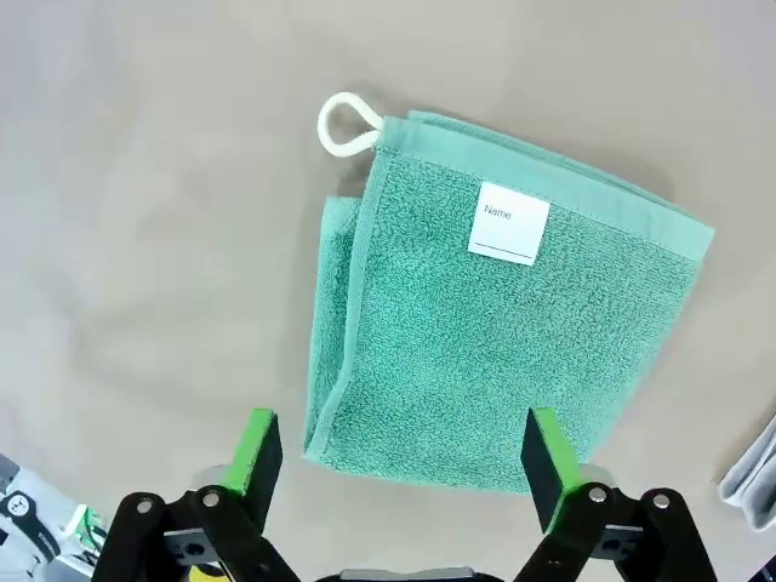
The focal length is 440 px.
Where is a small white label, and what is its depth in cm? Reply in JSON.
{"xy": [508, 223], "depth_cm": 18.8}
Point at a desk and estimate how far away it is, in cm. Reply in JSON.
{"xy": [159, 218], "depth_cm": 22.3}
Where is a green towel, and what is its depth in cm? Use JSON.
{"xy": [509, 329], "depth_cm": 20.6}
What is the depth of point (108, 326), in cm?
25.5
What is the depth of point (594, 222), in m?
0.182
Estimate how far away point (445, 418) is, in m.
0.225
